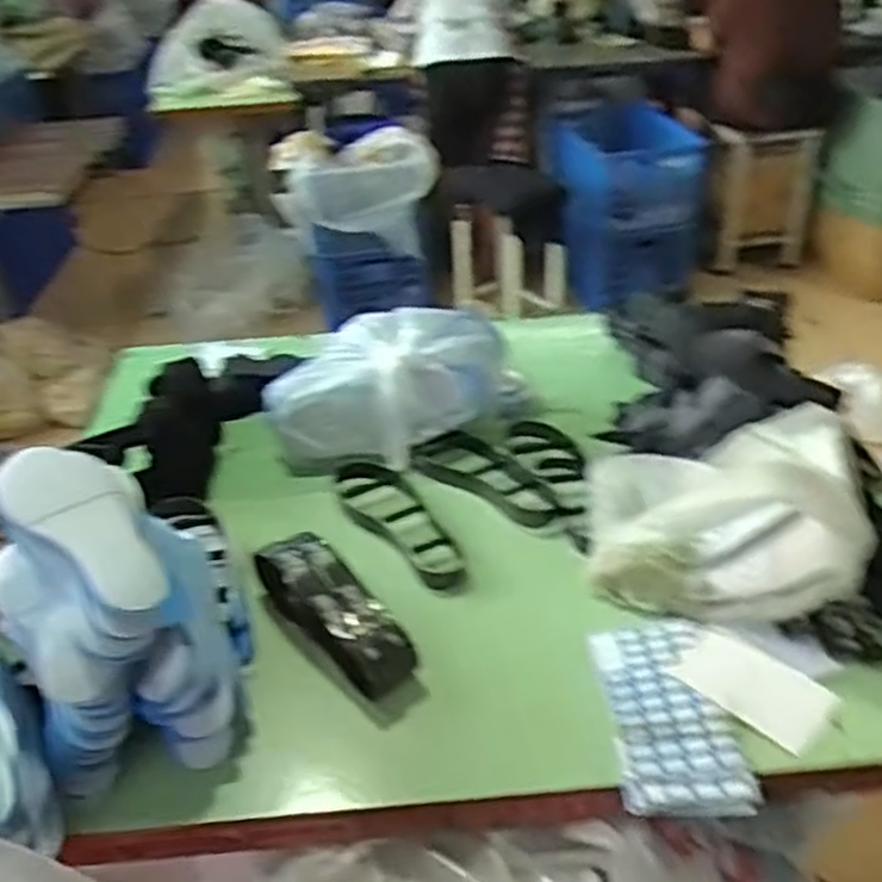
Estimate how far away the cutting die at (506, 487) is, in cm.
131.6
